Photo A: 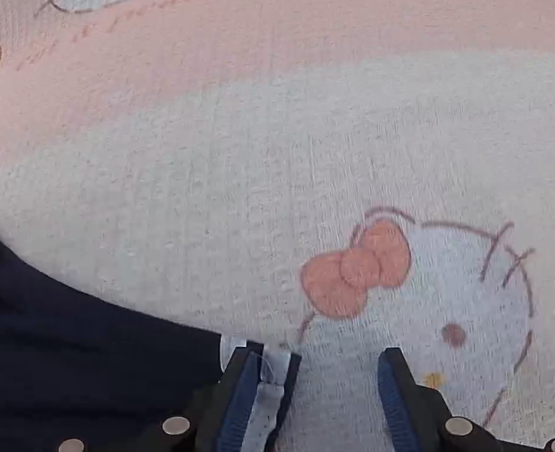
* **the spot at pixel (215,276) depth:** 14cm.
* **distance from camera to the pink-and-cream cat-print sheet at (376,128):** 15cm.
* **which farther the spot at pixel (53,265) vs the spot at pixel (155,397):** The spot at pixel (53,265).
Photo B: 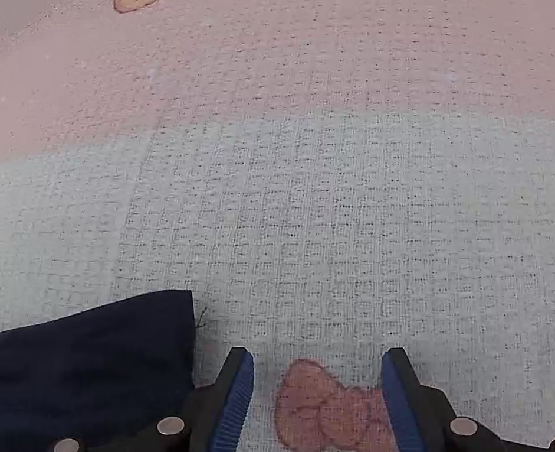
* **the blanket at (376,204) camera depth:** 15cm.
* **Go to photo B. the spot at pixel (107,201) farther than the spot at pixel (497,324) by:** 6cm.
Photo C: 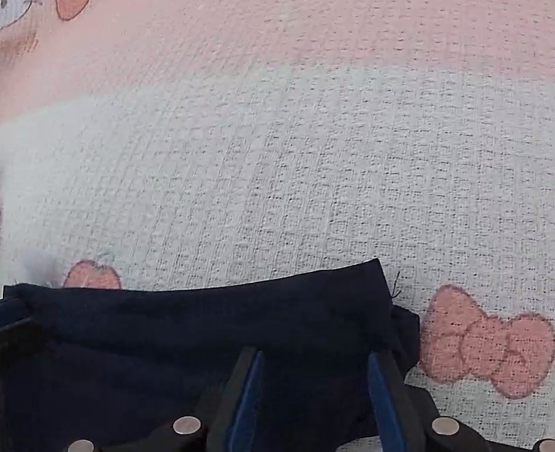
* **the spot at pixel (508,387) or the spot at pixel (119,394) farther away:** The spot at pixel (119,394).
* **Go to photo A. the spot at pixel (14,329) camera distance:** 15cm.
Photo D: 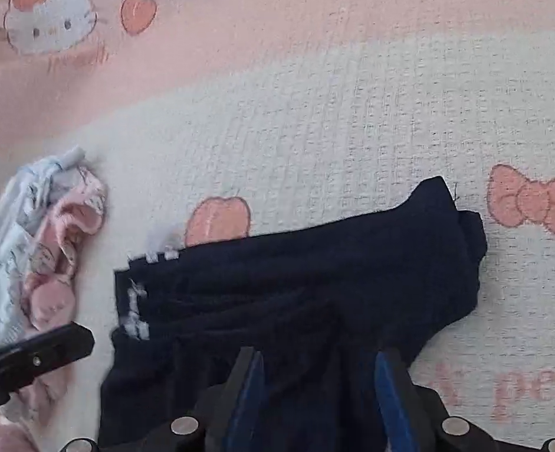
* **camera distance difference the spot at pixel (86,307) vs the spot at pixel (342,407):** 11cm.
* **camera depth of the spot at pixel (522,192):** 15cm.
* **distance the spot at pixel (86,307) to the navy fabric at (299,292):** 18cm.
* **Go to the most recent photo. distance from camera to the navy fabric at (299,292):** 16cm.
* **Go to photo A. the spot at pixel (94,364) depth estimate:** 13cm.
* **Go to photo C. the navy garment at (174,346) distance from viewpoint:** 16cm.
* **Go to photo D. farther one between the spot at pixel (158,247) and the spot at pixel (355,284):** The spot at pixel (158,247).
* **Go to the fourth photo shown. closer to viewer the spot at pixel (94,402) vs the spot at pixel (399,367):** The spot at pixel (399,367).
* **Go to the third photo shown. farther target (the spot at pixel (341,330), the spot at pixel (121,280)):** The spot at pixel (121,280).
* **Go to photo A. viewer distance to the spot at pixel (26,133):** 22cm.
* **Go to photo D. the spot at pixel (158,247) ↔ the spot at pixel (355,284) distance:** 13cm.
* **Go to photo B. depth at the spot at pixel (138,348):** 13cm.
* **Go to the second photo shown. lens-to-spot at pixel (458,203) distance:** 14cm.
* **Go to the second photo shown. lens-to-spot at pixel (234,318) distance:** 14cm.
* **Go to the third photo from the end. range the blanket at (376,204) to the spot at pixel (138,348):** 11cm.
